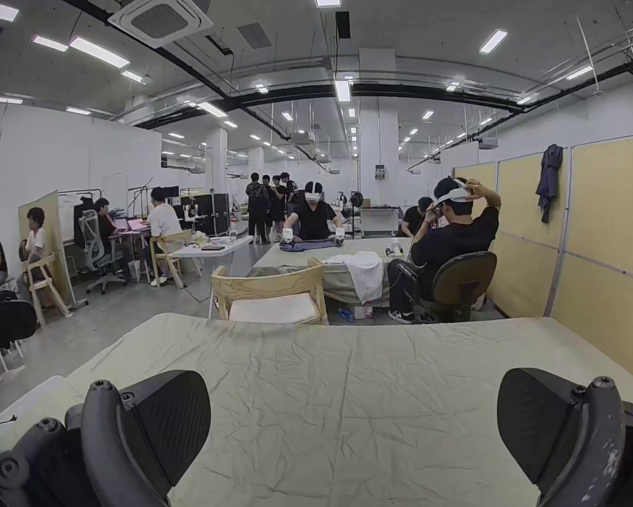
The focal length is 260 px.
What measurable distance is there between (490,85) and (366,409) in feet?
29.005

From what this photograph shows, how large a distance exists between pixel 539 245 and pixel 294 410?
180.5 centimetres

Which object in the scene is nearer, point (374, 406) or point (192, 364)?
point (374, 406)

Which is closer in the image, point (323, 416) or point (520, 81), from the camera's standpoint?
point (323, 416)

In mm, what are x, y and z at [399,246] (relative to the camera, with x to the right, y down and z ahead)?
(735, -65, 2181)

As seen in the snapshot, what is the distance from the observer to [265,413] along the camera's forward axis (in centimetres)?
59.6

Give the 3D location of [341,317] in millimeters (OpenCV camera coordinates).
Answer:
(201, 544, 2132)

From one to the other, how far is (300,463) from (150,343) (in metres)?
0.813

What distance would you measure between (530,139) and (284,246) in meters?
8.339

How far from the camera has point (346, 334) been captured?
98.2 centimetres

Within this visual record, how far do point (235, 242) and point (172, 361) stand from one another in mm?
1148

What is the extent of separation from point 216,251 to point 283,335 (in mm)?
909

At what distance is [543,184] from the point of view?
3.784 ft

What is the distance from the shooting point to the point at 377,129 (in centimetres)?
595.3

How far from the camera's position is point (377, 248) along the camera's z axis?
97.44 inches

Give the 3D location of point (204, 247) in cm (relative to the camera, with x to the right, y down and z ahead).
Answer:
(-79.4, -3.9, 172.3)

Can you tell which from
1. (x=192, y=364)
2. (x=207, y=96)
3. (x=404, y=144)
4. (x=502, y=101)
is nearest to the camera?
(x=192, y=364)

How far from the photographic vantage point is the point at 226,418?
57.2cm

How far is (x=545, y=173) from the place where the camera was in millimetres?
1133

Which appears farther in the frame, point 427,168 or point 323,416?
point 427,168

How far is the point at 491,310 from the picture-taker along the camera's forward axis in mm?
1940

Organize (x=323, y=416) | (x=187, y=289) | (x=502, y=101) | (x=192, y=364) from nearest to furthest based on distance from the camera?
(x=323, y=416) < (x=192, y=364) < (x=187, y=289) < (x=502, y=101)

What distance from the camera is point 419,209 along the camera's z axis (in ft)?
10.665
